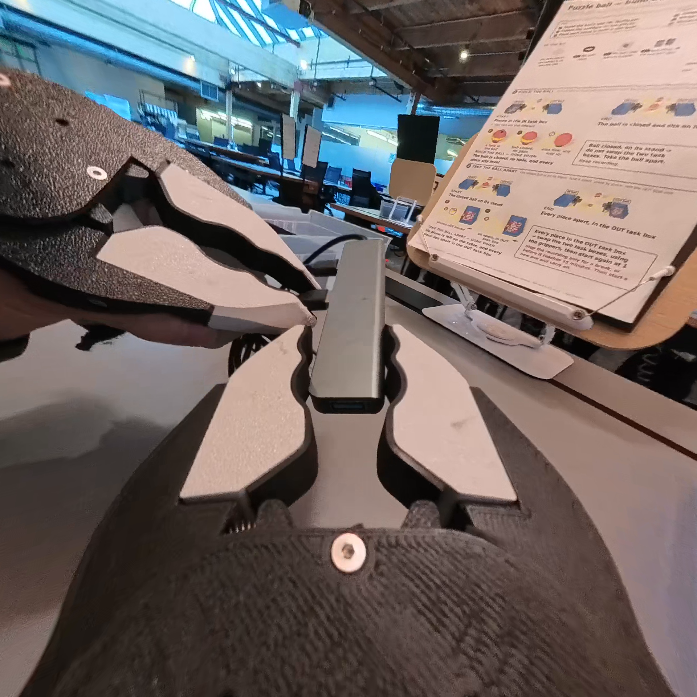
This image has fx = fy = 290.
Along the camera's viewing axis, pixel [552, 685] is 38 mm out.
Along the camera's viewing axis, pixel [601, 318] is 320 mm out.
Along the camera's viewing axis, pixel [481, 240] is 402 mm out.
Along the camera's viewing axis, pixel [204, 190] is 140 mm out.
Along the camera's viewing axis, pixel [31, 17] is 4602 mm out.
